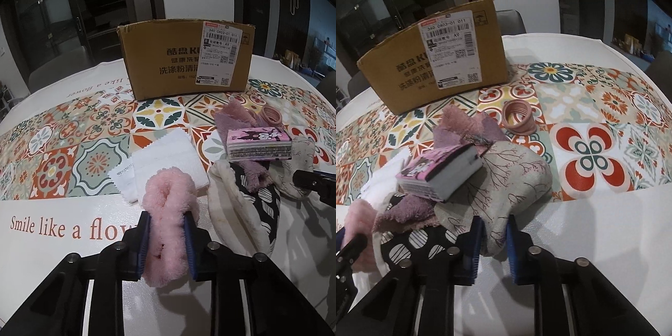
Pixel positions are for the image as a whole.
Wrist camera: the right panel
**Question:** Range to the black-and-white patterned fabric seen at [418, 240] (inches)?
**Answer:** Approx. 4.3 inches.

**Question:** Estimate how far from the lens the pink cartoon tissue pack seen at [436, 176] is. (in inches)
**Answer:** Approx. 3.8 inches.

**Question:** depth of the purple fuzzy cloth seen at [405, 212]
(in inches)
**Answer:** Approx. 4.4 inches.

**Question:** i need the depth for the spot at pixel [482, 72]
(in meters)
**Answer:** Approx. 0.217 meters.

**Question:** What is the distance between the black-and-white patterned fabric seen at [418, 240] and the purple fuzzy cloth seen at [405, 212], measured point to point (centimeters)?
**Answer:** Approx. 2.7 centimeters.

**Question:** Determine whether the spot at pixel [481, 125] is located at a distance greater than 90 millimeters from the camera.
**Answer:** Yep.

